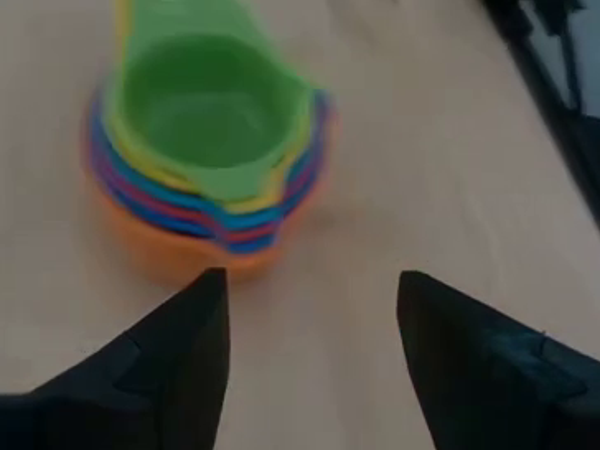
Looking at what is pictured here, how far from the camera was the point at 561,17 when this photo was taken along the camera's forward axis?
29.8 cm

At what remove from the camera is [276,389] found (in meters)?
0.204

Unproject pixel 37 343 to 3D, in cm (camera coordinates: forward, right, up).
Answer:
(19.2, -9.6, -4.4)

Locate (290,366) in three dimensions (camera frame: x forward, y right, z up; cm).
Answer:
(20.9, -0.4, -5.5)

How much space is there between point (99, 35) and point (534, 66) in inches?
9.57

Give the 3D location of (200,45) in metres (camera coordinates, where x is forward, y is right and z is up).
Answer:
(0.181, -0.035, 0.062)

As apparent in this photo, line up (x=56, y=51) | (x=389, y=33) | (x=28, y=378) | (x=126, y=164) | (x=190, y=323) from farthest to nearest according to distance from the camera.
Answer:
(x=389, y=33)
(x=56, y=51)
(x=28, y=378)
(x=126, y=164)
(x=190, y=323)

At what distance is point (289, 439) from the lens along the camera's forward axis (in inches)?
7.74

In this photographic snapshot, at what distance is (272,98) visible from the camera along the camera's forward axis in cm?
18.5

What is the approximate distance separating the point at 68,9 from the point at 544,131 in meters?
0.261

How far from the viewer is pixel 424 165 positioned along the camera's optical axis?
26.7 cm

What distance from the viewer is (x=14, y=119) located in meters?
0.230

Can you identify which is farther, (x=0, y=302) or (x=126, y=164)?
(x=0, y=302)

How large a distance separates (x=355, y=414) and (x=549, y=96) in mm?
212

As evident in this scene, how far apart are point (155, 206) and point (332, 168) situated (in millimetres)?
112

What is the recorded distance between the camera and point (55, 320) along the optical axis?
0.646 ft

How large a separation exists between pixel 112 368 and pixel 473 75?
0.286m

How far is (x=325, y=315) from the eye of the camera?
22.1 cm

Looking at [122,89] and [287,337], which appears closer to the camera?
[122,89]

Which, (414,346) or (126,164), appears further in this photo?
(126,164)

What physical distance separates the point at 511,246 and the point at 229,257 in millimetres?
149

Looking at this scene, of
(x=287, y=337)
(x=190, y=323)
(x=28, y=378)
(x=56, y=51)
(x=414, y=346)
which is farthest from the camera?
(x=56, y=51)

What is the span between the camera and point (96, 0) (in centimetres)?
27.0
